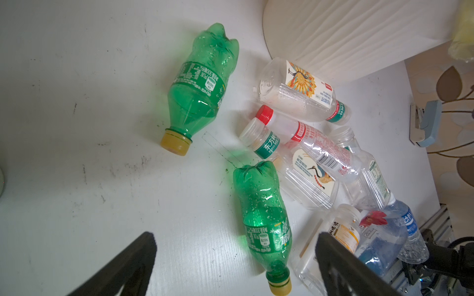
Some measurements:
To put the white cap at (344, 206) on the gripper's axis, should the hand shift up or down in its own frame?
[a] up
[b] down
b
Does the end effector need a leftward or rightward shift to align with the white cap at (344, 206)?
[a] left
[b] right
b
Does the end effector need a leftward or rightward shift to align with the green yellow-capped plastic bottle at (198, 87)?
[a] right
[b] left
b
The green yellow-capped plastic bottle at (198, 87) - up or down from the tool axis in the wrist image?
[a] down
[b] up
b
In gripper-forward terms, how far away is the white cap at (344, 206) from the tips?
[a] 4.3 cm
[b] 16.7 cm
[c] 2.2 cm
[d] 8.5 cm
b
